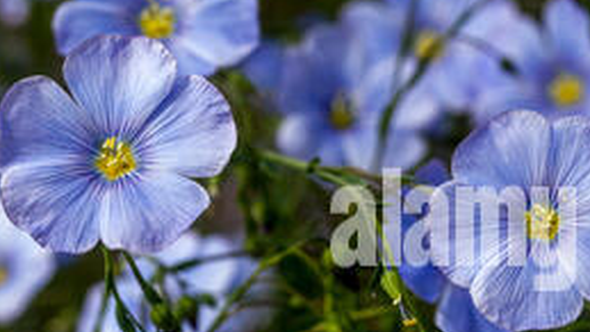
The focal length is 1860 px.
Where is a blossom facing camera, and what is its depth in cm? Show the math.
Location: (110, 148)
Opposite edges: (1, 192), (228, 105)
Span in the image = sqrt((228 - 1)^2 + (192 - 105)^2) = 243 px
Actual span: about 2.9 cm
Depth = focal length * actual span / span in the image = 1860 * 2.9 / 243 = 22.2 cm
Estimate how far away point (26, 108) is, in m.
0.22
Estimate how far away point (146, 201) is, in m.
0.22
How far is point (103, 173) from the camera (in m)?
0.22
